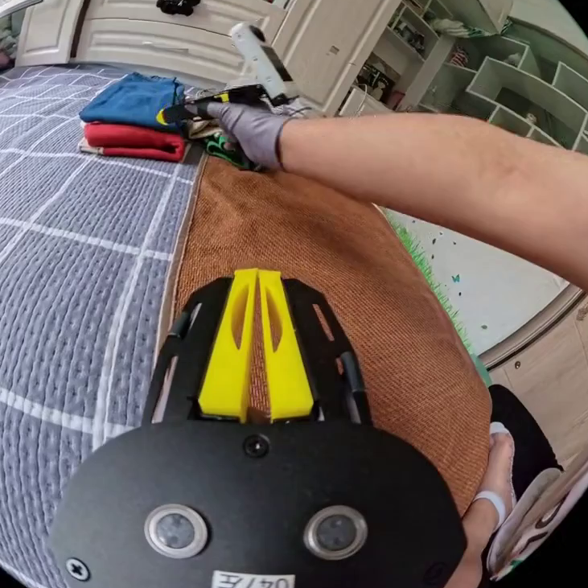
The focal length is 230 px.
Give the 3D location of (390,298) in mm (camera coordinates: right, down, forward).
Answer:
(225, 12, 505)

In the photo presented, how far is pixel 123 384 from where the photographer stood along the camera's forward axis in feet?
0.539

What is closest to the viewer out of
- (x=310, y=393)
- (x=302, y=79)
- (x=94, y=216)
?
(x=310, y=393)

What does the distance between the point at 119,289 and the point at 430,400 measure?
53.3 cm

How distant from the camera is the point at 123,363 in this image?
174mm

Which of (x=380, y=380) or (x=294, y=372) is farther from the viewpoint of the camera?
(x=380, y=380)

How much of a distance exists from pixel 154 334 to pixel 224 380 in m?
0.188

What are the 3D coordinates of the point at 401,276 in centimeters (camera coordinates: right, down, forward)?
(31.1, -4.5, 61.5)

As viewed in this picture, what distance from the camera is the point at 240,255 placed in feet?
1.150

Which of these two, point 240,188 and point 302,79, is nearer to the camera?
point 240,188

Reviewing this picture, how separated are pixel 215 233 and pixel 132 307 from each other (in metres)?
0.194

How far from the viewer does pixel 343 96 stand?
110.7cm

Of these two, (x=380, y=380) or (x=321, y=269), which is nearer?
(x=380, y=380)

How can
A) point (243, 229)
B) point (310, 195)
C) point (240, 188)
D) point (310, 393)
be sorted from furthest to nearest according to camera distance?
point (310, 195), point (240, 188), point (243, 229), point (310, 393)

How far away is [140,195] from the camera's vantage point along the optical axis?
1.031 feet

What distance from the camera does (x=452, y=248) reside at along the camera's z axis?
4.937ft

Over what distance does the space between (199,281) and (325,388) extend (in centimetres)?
25.1

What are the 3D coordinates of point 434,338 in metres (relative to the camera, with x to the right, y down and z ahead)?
(0.352, 0.114, 0.507)

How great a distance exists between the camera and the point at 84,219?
227mm

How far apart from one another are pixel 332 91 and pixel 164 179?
1.388 meters

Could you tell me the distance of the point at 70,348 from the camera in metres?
0.146

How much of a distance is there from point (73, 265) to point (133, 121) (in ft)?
1.207

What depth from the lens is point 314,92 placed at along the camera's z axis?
1066mm
